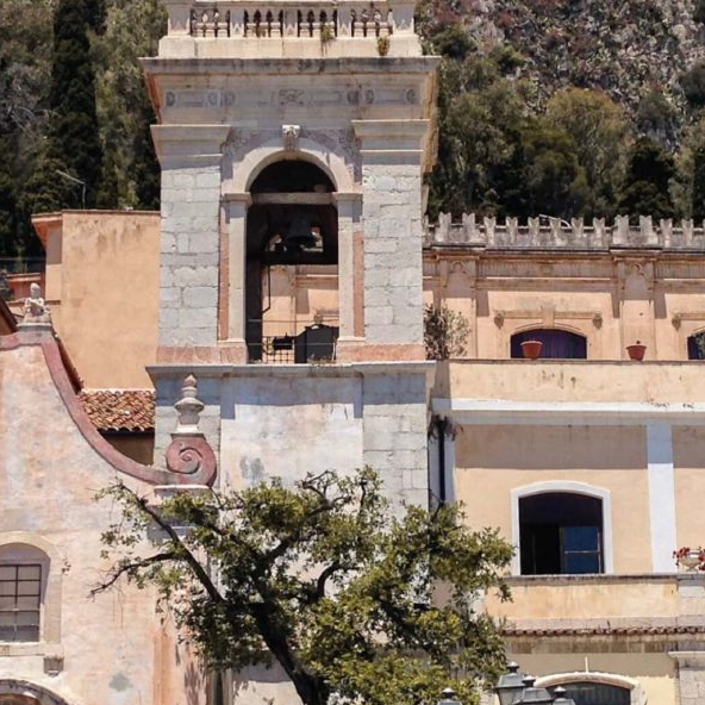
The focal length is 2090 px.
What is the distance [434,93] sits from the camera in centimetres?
3412

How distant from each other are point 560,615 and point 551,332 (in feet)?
57.7

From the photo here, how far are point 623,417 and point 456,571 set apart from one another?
1193cm

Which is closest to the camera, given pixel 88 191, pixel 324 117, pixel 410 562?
pixel 410 562

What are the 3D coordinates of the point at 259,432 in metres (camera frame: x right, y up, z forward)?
(-1.41, -1.22, 31.50)

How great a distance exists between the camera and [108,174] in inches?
2863

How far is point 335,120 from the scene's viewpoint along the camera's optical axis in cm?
3317

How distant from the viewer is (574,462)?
125ft

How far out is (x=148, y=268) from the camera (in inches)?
1821

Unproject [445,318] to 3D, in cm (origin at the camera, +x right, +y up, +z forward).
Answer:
(225, 82, 5024)

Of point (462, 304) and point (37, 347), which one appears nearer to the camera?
point (37, 347)

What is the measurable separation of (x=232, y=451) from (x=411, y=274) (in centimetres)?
393

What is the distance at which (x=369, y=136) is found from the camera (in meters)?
33.0

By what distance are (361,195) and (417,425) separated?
387 cm

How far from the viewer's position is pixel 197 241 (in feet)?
107

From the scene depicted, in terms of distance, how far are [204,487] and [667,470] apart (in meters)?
12.1

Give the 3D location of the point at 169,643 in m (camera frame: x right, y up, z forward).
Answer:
(-2.60, -4.14, 29.57)

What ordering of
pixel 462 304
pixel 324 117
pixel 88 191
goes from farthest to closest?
pixel 88 191, pixel 462 304, pixel 324 117

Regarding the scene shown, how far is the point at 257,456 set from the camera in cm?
3137

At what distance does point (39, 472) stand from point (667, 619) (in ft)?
36.2

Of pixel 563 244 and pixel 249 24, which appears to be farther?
pixel 563 244

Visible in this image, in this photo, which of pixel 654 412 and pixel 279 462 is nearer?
pixel 279 462

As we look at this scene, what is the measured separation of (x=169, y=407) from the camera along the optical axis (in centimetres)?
3150
